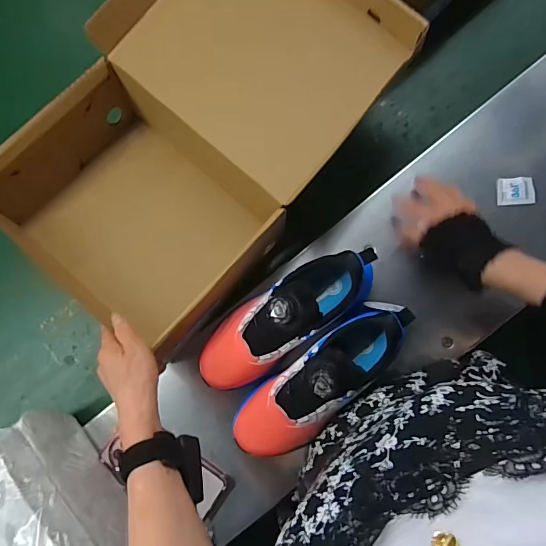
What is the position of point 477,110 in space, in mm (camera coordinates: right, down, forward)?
(273, -215, 575)

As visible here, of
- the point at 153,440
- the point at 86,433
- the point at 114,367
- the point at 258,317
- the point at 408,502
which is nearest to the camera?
the point at 408,502

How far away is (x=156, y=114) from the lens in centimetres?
57.8

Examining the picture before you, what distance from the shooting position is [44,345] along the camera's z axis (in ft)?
2.061

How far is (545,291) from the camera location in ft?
1.322

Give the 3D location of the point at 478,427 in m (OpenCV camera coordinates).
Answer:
(0.122, 0.092, 0.244)

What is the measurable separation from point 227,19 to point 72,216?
339 millimetres

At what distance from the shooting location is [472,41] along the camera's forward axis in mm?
612

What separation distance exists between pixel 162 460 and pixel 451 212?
15.53 inches

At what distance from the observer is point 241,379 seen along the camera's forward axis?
50.0cm

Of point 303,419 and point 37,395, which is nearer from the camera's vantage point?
point 303,419

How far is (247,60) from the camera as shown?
0.563 meters

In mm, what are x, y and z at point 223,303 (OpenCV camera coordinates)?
(-65, 41, 564)

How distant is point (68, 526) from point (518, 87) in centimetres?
75.9

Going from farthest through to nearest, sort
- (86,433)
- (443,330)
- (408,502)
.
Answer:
(443,330) > (86,433) > (408,502)

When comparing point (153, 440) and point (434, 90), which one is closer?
point (153, 440)

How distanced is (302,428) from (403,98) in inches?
18.51

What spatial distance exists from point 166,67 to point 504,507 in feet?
1.868

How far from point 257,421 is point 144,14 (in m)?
0.520

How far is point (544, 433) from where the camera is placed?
22.4cm

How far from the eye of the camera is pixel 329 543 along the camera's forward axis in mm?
244

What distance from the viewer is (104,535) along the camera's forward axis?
473 millimetres

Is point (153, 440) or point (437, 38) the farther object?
point (437, 38)
